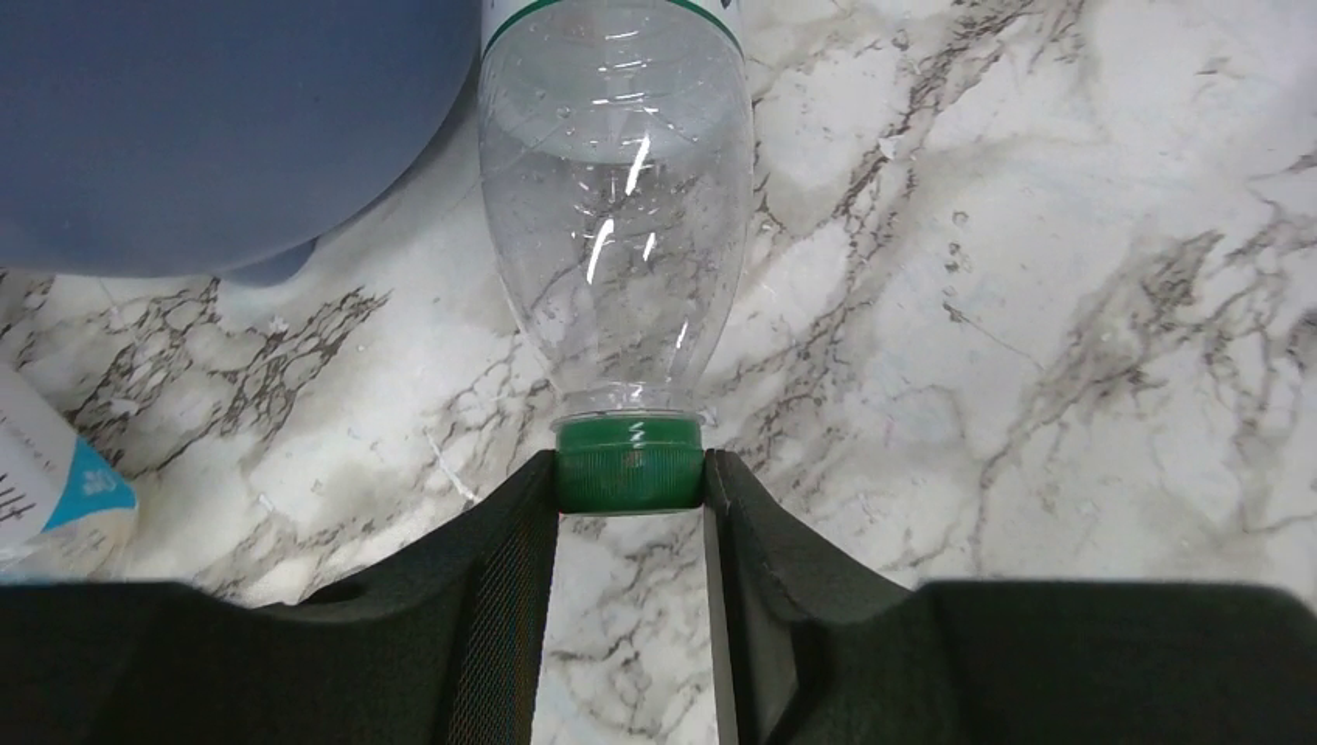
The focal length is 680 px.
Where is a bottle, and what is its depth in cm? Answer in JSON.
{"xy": [615, 97], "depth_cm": 14.4}
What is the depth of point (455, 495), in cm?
22.5
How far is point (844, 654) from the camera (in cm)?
4.6
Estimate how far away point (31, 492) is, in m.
0.17
